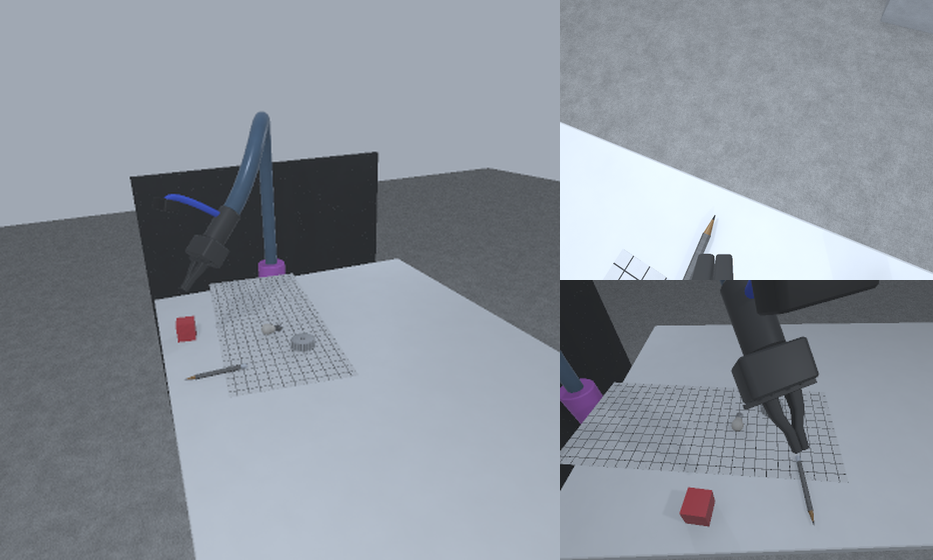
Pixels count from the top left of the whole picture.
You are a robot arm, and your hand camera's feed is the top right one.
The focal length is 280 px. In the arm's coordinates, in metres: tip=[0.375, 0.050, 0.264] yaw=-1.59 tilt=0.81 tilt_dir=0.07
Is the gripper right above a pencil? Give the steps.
Pencil: at (699, 249)
Where the gripper would land if lowered vertically: (744, 257)
Offset right in the picture ~ -0.050 m
Offset up in the picture ~ 0.008 m
Picture right, in the arm's axes = (cos(yaw), sin(yaw)) = (cos(-1.59), sin(-1.59)) = (-0.019, -1.000)
Picture up, in the arm's axes = (-sin(yaw), cos(yaw)) = (1.000, -0.019)
Move = offset right * picture right + offset up * picture up = -0.050 * (-0.019, -1.000) + 0.008 * (1.000, -0.019) = (0.009, 0.050) m
Target = tip + move = (0.375, 0.050) + (0.009, 0.050) = (0.384, 0.100) m
Length of the move = sqrt(0.009**2 + 0.050**2) = 0.051 m
Lined up (within 0.02 m)? 0.051 >= 0.02, so no
